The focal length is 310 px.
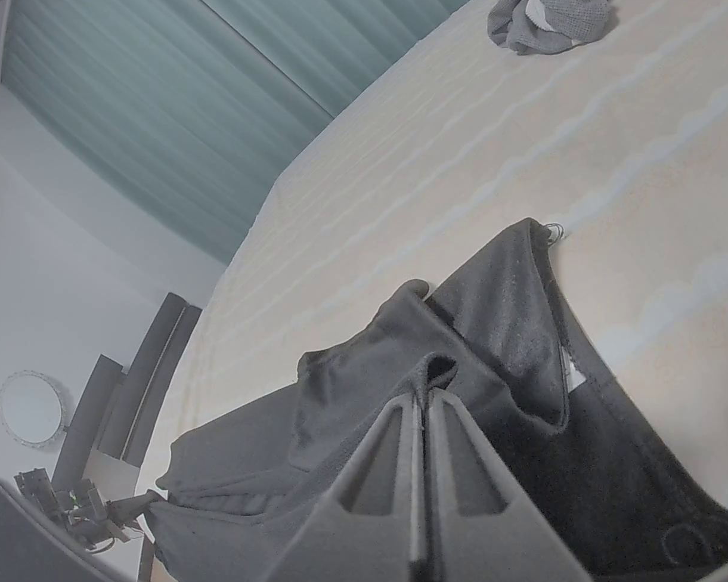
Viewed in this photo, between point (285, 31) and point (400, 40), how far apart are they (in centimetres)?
55.8

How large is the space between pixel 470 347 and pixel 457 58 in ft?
1.796

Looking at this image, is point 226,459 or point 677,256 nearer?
point 677,256

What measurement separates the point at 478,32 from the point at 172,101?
1.814 meters

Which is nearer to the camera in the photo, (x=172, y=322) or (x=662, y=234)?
(x=662, y=234)

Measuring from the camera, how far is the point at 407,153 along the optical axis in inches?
14.58

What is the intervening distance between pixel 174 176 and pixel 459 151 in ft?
7.382

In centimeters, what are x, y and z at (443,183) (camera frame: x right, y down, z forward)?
(7.3, -9.9, 26.8)

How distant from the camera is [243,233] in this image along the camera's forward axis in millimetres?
2263

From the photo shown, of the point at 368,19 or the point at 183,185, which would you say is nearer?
the point at 368,19

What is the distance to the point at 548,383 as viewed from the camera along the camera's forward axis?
11.6cm

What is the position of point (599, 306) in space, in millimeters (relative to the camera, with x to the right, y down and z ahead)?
(105, 11, 116)

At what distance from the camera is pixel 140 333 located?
2.019 m

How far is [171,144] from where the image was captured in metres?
1.714

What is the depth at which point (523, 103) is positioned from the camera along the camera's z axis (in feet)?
0.740

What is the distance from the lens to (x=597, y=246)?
0.418 ft

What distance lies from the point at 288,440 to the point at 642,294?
0.812 ft

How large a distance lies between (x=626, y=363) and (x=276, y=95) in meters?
1.781

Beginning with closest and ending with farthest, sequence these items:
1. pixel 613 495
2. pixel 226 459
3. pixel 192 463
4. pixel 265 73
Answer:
pixel 613 495, pixel 226 459, pixel 192 463, pixel 265 73

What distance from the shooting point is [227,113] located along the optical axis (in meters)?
1.526

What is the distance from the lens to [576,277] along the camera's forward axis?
0.429ft

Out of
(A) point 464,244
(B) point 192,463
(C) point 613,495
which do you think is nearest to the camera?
(C) point 613,495

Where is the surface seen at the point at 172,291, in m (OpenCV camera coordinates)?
(-1.449, 0.047, 2.201)
